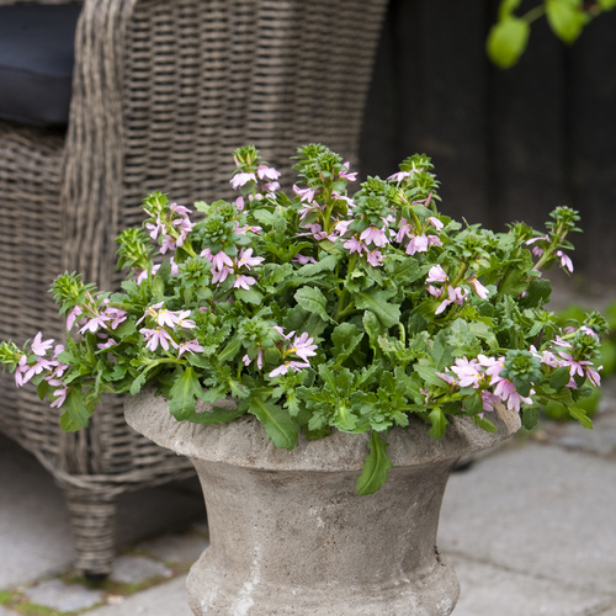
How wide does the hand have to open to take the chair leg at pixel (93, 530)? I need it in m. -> 0.05 m
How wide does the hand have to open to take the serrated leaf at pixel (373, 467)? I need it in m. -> 0.02 m
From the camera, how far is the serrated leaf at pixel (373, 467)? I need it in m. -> 1.34 m
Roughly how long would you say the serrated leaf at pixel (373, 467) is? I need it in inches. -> 2 in
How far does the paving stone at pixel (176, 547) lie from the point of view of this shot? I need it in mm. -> 2198 mm
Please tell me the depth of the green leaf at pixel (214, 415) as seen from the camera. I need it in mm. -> 1378 mm
